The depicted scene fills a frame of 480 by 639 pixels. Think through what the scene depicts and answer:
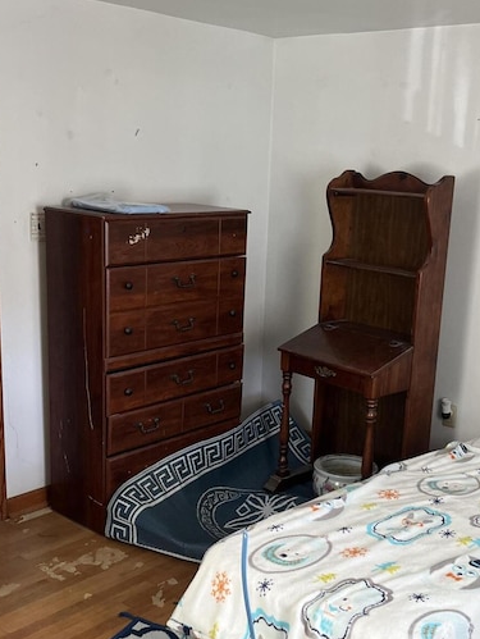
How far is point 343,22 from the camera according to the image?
3855mm

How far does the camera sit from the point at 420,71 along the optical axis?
3904 millimetres

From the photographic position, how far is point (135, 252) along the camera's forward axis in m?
3.41

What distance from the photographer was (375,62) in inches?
160

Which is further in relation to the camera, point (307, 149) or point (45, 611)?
point (307, 149)

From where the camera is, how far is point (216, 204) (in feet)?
14.5

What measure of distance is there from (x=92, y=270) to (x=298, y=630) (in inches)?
69.8

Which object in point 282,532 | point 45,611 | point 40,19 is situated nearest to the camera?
point 282,532

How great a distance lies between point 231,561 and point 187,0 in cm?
235

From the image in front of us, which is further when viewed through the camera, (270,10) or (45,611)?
(270,10)

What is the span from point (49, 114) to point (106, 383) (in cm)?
118

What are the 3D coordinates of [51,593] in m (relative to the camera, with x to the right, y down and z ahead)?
(-0.72, 1.04, 3.08)

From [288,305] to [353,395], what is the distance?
73cm

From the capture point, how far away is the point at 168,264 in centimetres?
356

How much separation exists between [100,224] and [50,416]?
3.33 ft

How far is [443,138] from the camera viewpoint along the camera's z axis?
388 cm

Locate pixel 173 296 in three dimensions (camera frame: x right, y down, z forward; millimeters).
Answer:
(-292, -99, 3630)

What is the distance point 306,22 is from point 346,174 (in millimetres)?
722

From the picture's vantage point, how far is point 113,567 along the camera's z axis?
3.28 m

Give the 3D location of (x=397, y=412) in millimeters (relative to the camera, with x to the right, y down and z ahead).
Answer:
(778, 462, 3994)

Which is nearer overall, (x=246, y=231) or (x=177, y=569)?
(x=177, y=569)

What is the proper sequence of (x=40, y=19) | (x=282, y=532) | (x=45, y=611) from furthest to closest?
(x=40, y=19)
(x=45, y=611)
(x=282, y=532)

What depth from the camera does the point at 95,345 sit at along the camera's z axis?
3.41 meters
